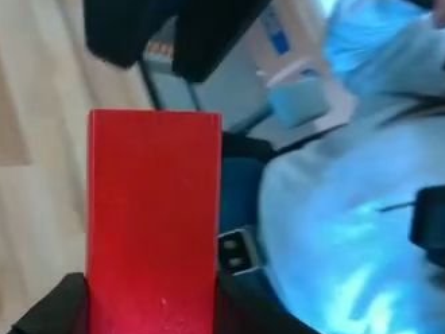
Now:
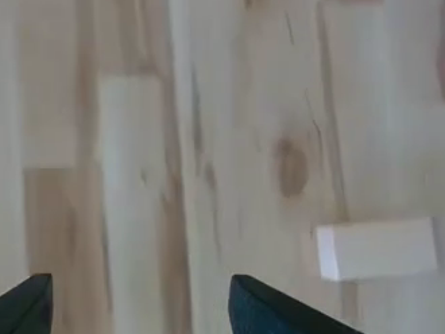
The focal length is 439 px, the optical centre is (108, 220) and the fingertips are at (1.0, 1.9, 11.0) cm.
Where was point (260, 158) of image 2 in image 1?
out of view
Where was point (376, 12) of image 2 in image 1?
[31, 174]
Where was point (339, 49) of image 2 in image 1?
[10, 202]
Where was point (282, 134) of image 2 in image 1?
out of view
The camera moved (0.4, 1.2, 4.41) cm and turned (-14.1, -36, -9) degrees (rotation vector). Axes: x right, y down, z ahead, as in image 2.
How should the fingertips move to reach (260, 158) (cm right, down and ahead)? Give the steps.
Same point in image 1: out of view, so can't triangulate
Depth ≈ 25.1 cm
Right of the camera = (x - centre x) * depth / focal length = (260 - 108) * 25.1 / 439 = 8.7 cm
Down from the camera = (y - centre y) * depth / focal length = (158 - 220) * 25.1 / 439 = -3.5 cm
From the fingertips = (right, down, depth) - fingertips = (8.7, -3.5, 25.1) - (1.0, 1.9, 11.0) = (7.7, -5.4, 14.1) cm
Would closing now pinch that exact spot? no
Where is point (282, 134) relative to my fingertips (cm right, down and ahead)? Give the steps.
Same point in image 1: out of view, so can't triangulate
Depth ≈ 25.3 cm
Right of the camera ≈ 10.1 cm
Down from the camera ≈ -5.1 cm
From the fingertips = (right, down, depth) - fingertips = (10.1, -5.1, 25.3) - (1.0, 1.9, 11.0) = (9.1, -7.0, 14.3) cm
Would closing now pinch that exact spot? no
